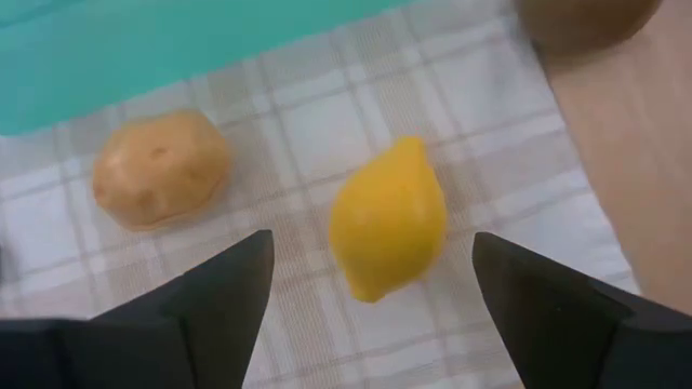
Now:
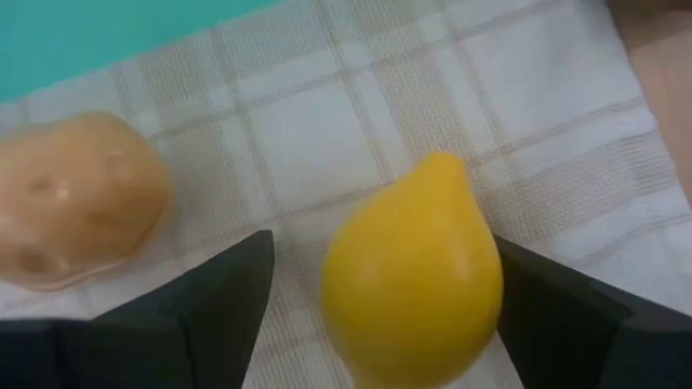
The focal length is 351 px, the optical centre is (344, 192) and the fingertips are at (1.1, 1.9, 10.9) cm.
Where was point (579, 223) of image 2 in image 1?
[513, 190]
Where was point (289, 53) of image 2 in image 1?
[310, 72]
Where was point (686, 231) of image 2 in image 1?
[587, 201]
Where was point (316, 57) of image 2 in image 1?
[329, 75]
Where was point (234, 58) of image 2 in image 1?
[271, 76]
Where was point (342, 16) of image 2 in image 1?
[348, 48]
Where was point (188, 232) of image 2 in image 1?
[237, 196]
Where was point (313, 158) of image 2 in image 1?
[325, 144]
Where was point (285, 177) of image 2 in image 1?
[305, 157]
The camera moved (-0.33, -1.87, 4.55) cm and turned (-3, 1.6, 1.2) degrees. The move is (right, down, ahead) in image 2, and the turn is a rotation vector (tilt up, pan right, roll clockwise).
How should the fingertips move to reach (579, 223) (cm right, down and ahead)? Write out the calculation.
Match in image 1: (513, 190)
Lens distortion: small
Corrected for the turn = (513, 190) rotated by (3, -1.6, -1.2) degrees = (501, 168)
Shift in x = 501 - 579 = -78 px
Pixels from centre = 501 - 344 = 157 px
Depth = (focal length * move right - pixels from centre * move ahead) / shift = (351 * (-0.33) - 157 * 4.55) / (-78) = (-115.83 - 714.35) / (-78) = -830.18 / (-78) = 10.6 cm
Right of the camera = (x - centre x) * depth / focal length = (579 - 344) * 10.6 / 351 = 7.1 cm
Down from the camera = (y - centre y) * depth / focal length = (223 - 192) * 10.6 / 351 = 0.9 cm
Offset = (right, down, depth) - fingertips = (7.1, 0.9, 10.6) - (1.1, 1.9, 10.9) = (6.0, -1.0, -0.3) cm
Between the fingers? no
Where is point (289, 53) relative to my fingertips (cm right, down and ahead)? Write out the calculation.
Match in image 1: (310, 72)
Lens distortion: small
Corrected for the turn = (310, 72) rotated by (3, -1.6, -1.2) degrees = (297, 52)
Shift in x = 297 - 289 = 8 px, too small to triangulate
Depth by eye: about 11.3 cm
Right of the camera = (x - centre x) * depth / focal length = (289 - 344) * 11.3 / 351 = -1.8 cm
Down from the camera = (y - centre y) * depth / focal length = (53 - 192) * 11.3 / 351 = -4.5 cm
Offset = (right, down, depth) - fingertips = (-1.8, -4.5, 11.3) - (1.1, 1.9, 10.9) = (-2.9, -6.4, 0.4) cm
Between the fingers? no
